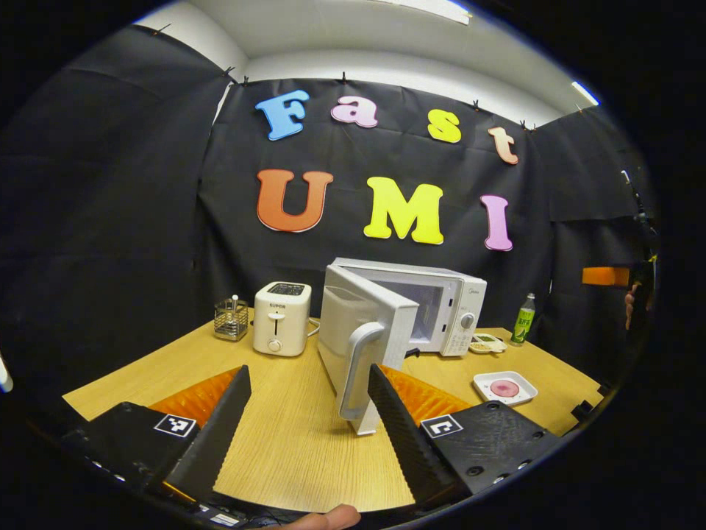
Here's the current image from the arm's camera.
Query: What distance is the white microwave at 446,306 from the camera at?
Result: Roughly 556 mm.
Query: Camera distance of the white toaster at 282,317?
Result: 458 mm.
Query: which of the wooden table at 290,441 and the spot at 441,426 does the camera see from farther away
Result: The wooden table at 290,441 is more distant.
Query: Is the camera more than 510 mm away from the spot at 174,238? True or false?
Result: True
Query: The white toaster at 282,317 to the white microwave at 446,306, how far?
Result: approx 395 mm
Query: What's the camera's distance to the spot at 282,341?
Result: It's about 469 mm away.
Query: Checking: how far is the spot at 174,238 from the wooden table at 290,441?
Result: Roughly 830 mm in a straight line.
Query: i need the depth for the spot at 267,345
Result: About 463 mm from the camera.
